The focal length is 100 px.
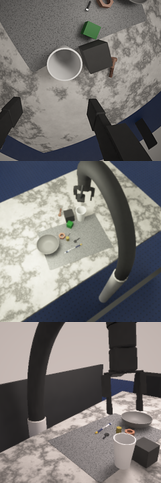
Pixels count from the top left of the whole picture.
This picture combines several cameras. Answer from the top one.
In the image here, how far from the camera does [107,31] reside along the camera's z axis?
0.868ft

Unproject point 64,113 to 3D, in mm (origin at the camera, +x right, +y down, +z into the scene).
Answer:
(-62, 137, 392)

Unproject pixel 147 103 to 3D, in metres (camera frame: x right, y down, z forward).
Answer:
(1.480, 0.488, 1.821)

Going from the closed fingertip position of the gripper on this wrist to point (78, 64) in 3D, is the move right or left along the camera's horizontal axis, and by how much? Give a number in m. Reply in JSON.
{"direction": "right", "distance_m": 0.027}

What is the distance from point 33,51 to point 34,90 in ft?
0.446

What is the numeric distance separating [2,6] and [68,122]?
50.0 cm

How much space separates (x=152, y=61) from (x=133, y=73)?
11.5cm

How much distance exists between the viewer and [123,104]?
0.425 metres

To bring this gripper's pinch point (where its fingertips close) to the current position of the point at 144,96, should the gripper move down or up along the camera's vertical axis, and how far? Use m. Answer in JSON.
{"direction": "down", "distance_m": 0.049}

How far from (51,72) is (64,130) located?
0.374 meters

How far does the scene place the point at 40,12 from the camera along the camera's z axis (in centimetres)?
20.7

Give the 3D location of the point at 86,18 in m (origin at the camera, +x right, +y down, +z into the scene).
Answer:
(0.022, -0.166, 0.239)

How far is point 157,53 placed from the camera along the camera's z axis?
333 mm

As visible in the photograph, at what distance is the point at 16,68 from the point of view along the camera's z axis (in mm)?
268

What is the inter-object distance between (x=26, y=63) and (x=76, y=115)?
0.934 feet

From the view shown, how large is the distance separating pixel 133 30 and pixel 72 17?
0.203 meters

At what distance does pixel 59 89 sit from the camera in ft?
1.086

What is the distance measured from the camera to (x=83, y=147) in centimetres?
226.4

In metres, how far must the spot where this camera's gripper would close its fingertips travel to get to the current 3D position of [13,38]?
0.245

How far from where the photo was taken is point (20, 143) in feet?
6.204

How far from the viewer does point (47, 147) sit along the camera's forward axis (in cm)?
53.8

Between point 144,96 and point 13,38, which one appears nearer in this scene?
point 13,38
